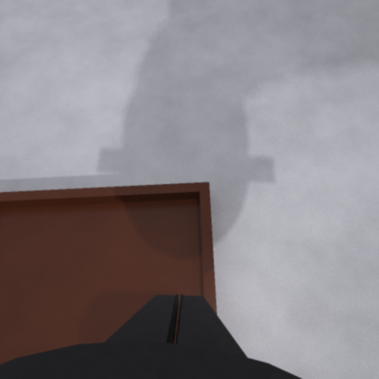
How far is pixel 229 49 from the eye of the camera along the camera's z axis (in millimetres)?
211

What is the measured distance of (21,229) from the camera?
0.520 feet

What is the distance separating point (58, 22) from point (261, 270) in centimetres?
23.7

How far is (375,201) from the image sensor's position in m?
0.155

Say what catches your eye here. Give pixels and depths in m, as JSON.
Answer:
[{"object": "tray", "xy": [69, 267], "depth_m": 0.148}]

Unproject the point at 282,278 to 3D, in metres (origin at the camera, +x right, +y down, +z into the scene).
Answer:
(0.045, 0.043, 0.142)

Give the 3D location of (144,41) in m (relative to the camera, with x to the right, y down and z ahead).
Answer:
(-0.033, -0.109, 0.221)

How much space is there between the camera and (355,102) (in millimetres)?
185

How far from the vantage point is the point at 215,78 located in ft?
0.658

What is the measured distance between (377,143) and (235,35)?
12.5 cm

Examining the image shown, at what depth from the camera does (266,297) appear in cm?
13.8

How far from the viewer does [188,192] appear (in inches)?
5.97

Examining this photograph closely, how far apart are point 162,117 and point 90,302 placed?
0.373ft

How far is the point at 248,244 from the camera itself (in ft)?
0.492

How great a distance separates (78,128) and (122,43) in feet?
0.260
